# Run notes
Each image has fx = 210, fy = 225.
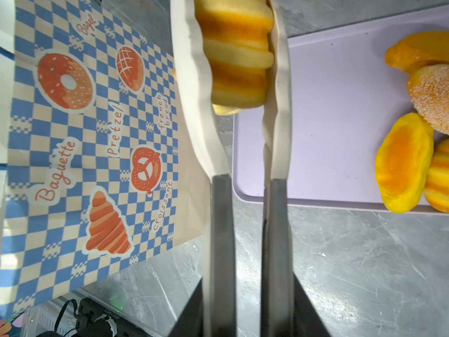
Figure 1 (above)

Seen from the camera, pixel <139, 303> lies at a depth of 47.3 cm.
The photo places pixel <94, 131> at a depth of 21.6 cm.
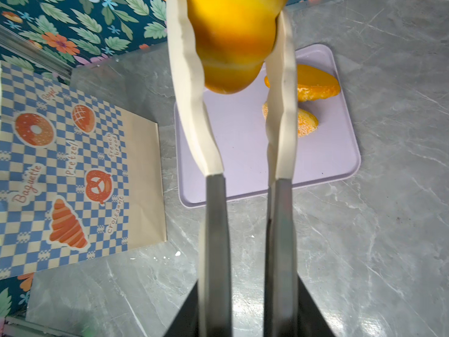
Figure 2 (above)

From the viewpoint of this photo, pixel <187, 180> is 48.8 cm away.
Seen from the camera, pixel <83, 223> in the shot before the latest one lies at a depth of 20.5 cm.
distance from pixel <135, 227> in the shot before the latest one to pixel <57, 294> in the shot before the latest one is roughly 7.9 cm
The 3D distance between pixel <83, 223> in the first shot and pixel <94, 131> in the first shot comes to 8.2 cm.
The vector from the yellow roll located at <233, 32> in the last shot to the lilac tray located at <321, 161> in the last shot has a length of 33.9 cm.
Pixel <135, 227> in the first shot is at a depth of 25.6 cm.
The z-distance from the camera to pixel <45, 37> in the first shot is 18.9 cm.
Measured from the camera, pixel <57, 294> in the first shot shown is 19.7 cm away.
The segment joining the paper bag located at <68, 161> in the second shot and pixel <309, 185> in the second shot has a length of 39.9 cm.
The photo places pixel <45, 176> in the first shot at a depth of 18.1 cm.
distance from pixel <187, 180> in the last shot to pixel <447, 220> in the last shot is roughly 47.5 cm
